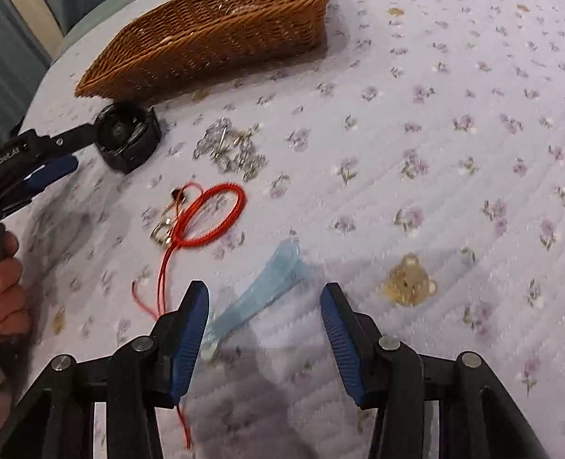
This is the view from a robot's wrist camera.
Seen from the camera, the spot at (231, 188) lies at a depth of 17.0cm.
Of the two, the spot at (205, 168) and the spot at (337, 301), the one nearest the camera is the spot at (337, 301).
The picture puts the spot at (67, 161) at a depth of 22.0cm.
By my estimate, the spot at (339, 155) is 15.8cm from the camera.
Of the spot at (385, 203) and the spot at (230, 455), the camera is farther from the spot at (385, 203).
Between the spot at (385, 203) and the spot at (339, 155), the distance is 4.1cm.
